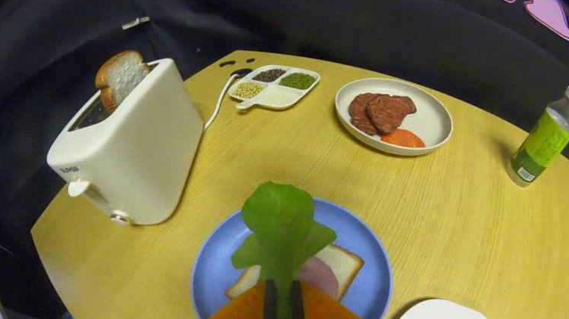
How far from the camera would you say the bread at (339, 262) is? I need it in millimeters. About 218 mm.
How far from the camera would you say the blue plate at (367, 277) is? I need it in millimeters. About 217 mm.
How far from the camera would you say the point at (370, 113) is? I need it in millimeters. About 372 mm.
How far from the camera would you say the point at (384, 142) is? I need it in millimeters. About 327 mm.
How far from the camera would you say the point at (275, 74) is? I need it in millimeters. About 523 mm.
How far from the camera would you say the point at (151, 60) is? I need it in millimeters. About 771 mm.
